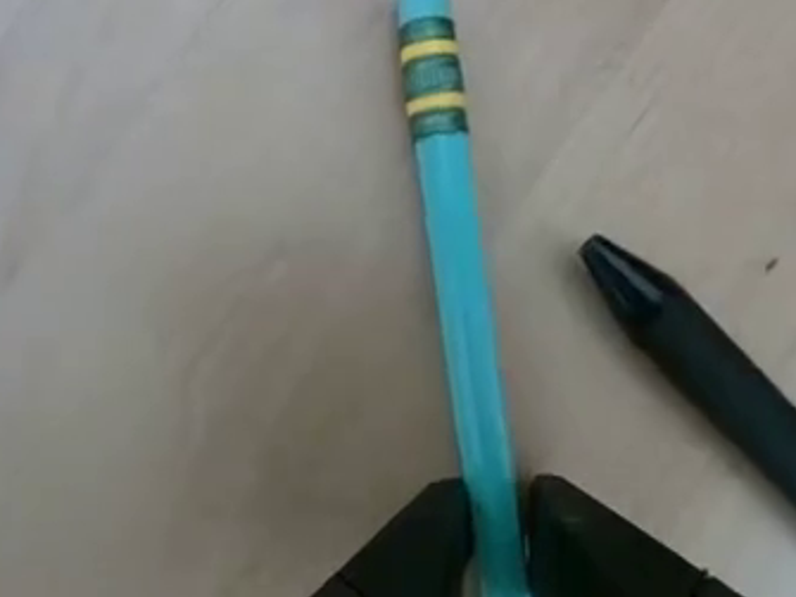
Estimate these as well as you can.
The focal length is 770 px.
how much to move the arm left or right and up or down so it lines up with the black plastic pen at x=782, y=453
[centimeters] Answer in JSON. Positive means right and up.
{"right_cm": 3.5, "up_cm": 1.6}

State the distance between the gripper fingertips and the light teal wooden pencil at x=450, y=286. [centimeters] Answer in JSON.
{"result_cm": 3.9}

